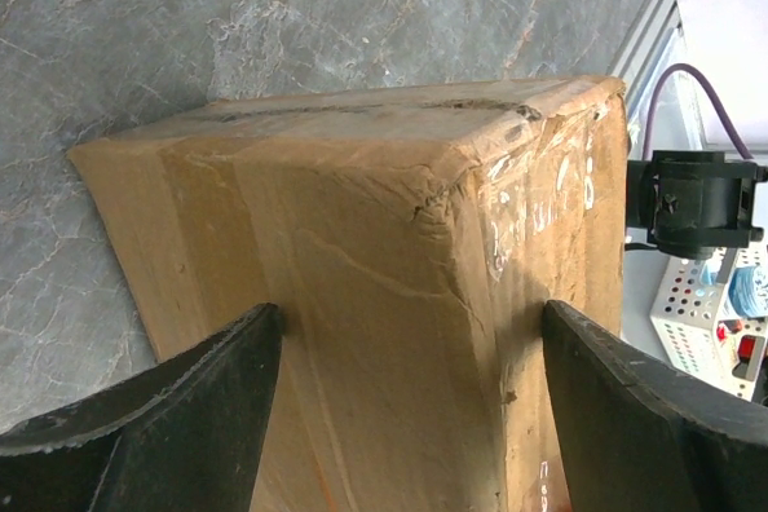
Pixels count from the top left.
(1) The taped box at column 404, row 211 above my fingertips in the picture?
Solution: Yes
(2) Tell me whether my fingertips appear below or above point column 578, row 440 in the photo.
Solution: Above
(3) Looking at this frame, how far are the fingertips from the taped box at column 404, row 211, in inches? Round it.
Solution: About 2 inches
